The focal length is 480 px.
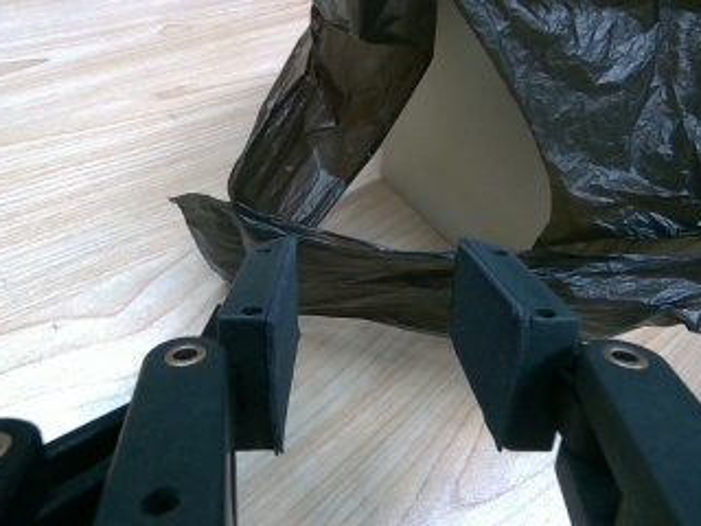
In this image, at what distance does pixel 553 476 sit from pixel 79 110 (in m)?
0.249

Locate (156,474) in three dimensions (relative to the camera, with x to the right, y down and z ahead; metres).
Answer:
(-0.021, 0.023, 0.050)

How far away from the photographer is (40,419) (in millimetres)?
135

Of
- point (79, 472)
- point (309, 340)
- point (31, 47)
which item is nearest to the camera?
point (79, 472)

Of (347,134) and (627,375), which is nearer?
(627,375)

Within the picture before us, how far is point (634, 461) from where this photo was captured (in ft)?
0.175

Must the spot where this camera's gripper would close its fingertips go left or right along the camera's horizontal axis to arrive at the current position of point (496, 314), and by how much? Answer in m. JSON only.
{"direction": "right", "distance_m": 0.019}

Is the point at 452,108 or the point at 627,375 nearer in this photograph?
the point at 627,375

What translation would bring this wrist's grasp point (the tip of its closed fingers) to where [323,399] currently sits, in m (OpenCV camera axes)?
(-0.015, 0.039, 0.044)

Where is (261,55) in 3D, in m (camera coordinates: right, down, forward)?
(-0.052, -0.122, 0.276)

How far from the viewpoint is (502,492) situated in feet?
0.495

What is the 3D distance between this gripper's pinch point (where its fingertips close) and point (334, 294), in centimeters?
2.5

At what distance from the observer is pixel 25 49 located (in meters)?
0.239

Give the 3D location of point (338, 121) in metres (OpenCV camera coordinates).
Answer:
(-0.004, -0.048, 0.162)

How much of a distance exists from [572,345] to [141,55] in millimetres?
267

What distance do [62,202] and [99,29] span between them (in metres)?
0.137

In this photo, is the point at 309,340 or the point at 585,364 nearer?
the point at 585,364

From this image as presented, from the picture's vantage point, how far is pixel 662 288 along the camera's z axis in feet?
0.338

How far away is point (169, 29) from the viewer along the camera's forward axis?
27.7 centimetres

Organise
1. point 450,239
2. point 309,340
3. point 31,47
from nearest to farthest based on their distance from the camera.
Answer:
point 309,340
point 450,239
point 31,47

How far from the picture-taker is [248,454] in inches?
5.59

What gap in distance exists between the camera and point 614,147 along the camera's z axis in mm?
102

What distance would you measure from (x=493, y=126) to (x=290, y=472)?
0.427 feet

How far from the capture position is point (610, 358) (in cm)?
6.8

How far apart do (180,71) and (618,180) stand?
9.00 inches

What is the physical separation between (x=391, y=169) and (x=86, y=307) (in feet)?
0.450

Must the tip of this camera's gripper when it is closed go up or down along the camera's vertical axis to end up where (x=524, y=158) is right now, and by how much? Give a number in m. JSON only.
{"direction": "up", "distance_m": 0.041}
